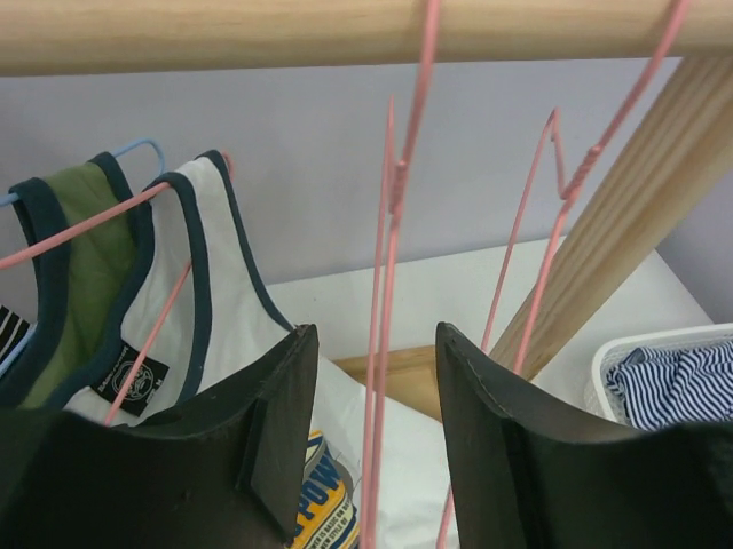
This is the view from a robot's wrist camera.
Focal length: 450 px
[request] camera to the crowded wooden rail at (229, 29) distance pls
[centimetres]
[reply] 12.4 cm
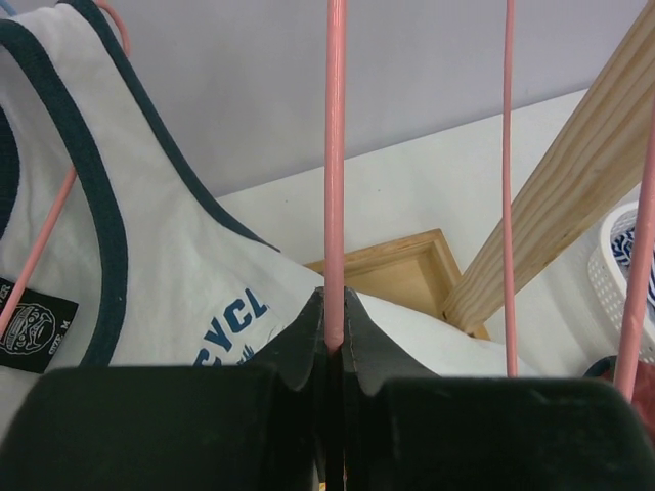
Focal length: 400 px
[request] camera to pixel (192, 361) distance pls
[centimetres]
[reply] 26.9 cm
